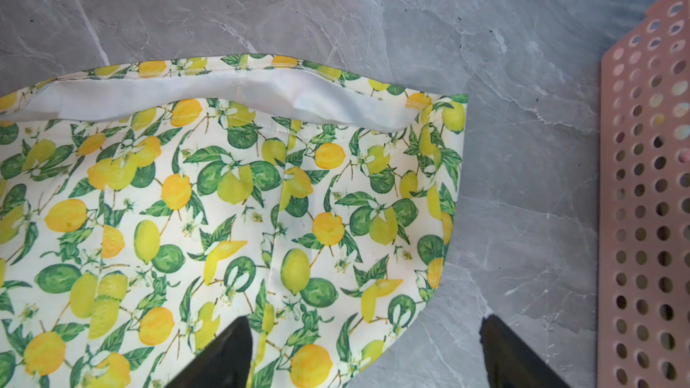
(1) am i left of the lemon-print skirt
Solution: no
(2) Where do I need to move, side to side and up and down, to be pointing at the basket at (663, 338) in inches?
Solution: 7.0 in to the right, then 2.6 in down
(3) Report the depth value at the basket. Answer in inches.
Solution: 6.3 in
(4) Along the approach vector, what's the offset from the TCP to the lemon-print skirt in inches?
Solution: 3.7 in
